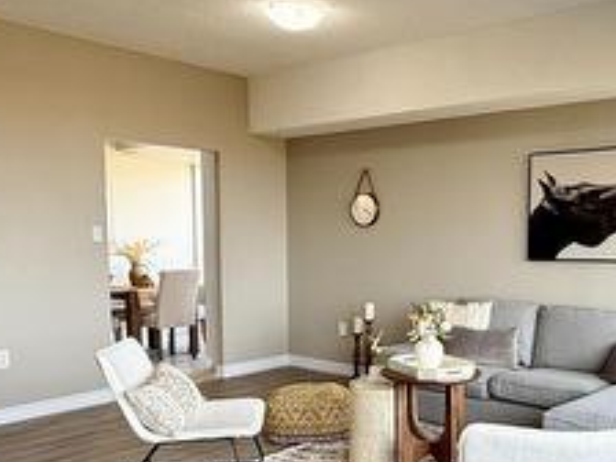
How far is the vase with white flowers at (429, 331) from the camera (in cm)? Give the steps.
Opposite edges: (430, 301), (427, 370)
Real size ≈ 36.9 cm
Size in pixels = √((430 − 427)² + (370 − 301)²) = 69 px
Focal length ≈ 690 px
Depth = focal length × real size / size in pixels = 690 × 36.9 / 69 = 369.0 cm
